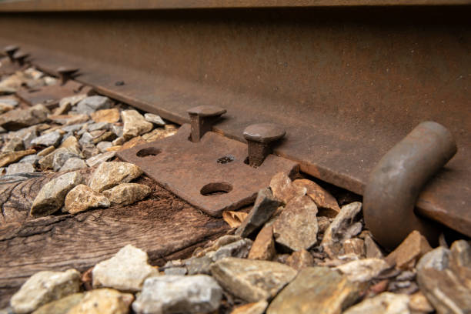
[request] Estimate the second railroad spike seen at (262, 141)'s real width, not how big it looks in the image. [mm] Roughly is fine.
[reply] 30 mm, roughly.
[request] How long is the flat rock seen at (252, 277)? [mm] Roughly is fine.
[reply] 57 mm, roughly.
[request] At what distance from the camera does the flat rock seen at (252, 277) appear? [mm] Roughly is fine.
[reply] The flat rock seen at (252, 277) sits about 449 mm away.
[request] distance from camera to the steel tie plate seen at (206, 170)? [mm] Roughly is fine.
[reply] Depth: 609 mm.
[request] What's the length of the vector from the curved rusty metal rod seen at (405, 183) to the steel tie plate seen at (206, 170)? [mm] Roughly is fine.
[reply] Roughly 211 mm in a straight line.
